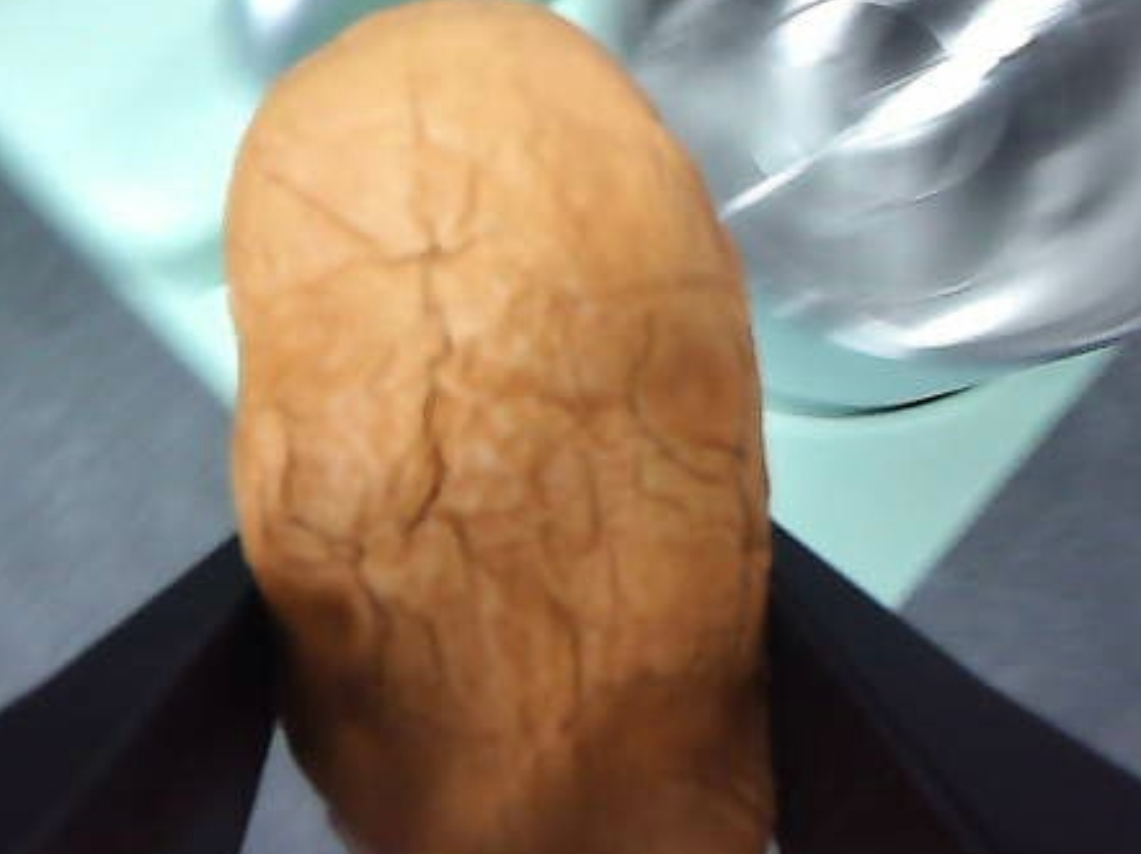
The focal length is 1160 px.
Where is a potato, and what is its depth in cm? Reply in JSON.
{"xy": [502, 494], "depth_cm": 9.4}
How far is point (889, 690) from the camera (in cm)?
8.4
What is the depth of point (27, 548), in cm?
34.5
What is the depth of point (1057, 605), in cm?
35.5
